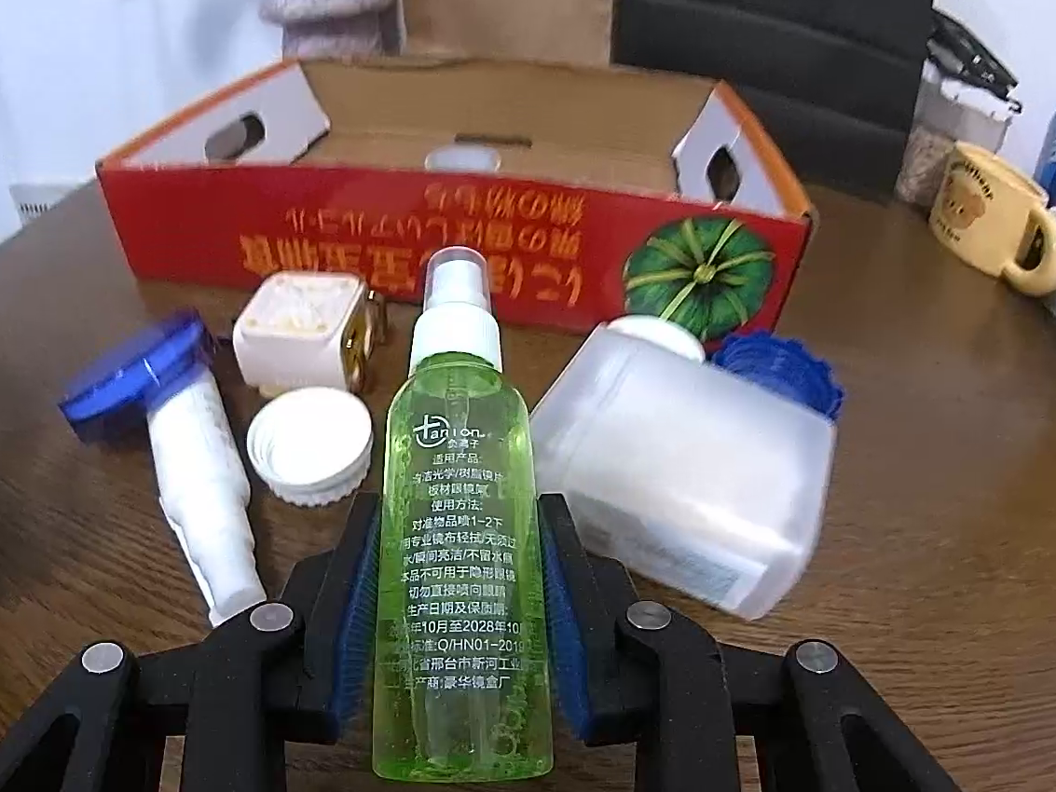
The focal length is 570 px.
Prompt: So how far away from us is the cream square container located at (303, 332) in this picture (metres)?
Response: roughly 0.188 metres

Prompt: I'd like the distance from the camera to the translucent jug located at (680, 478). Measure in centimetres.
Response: roughly 13.3 centimetres

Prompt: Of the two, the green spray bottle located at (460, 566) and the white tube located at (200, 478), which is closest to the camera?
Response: the green spray bottle

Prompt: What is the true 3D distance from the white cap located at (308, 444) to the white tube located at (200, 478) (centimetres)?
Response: roughly 3.6 centimetres

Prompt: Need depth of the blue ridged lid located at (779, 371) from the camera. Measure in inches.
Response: roughly 7.5 inches

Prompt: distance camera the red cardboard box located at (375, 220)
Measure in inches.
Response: roughly 8.6 inches

